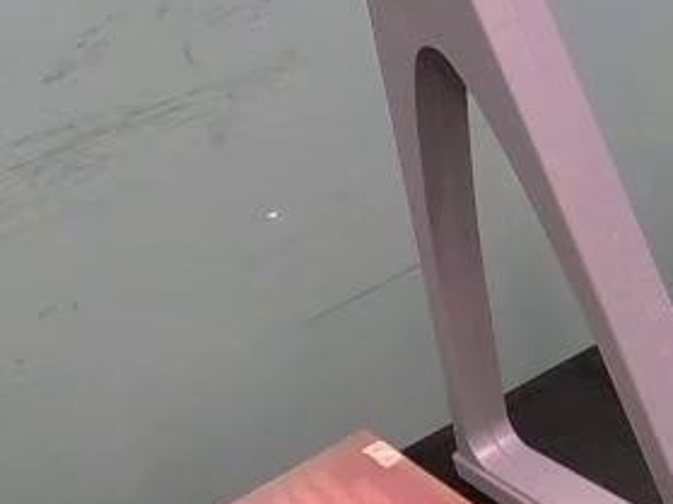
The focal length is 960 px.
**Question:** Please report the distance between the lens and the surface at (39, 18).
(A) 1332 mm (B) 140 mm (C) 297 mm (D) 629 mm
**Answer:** (D)

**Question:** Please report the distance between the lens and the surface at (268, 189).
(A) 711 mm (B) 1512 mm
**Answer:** (A)

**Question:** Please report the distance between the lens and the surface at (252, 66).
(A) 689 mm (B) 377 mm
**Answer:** (A)

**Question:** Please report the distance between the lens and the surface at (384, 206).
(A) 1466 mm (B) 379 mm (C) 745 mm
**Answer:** (C)

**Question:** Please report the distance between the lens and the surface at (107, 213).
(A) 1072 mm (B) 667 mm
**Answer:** (B)

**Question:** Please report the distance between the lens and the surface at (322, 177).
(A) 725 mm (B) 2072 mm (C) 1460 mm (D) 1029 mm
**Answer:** (A)

